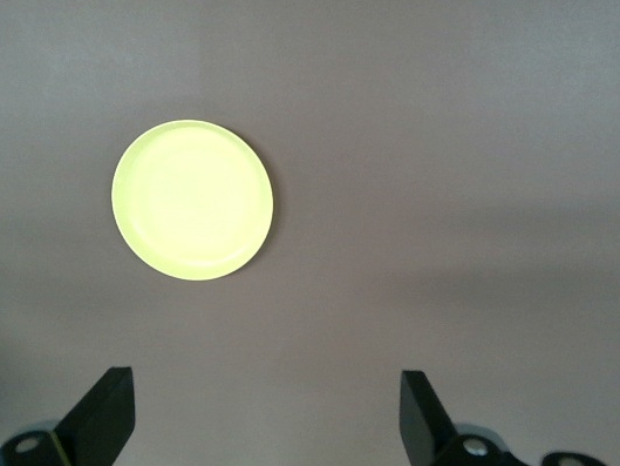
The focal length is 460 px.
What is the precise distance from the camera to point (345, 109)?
50.0 centimetres

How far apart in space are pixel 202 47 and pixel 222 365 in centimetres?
38.4

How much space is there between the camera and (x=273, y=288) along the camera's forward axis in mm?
554

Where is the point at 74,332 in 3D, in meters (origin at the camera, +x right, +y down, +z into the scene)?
(-0.301, 0.127, 0.576)

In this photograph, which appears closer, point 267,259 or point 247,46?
point 247,46

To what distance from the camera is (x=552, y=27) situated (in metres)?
0.473

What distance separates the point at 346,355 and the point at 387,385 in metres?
0.067

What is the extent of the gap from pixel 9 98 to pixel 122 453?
477mm

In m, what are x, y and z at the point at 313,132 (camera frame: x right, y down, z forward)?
(0.004, -0.114, 0.507)

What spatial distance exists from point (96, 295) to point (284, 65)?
0.361 meters

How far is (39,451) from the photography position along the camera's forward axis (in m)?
0.105

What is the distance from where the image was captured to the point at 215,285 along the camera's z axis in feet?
1.821

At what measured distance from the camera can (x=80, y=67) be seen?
49.5cm

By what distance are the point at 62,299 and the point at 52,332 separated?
1.94 inches

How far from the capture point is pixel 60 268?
0.555 m

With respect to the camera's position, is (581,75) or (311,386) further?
(311,386)

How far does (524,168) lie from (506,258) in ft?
0.350

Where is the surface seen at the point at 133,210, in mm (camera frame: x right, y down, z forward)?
(-207, -26, 526)

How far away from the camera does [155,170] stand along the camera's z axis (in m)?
0.517

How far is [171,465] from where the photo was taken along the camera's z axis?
622 mm
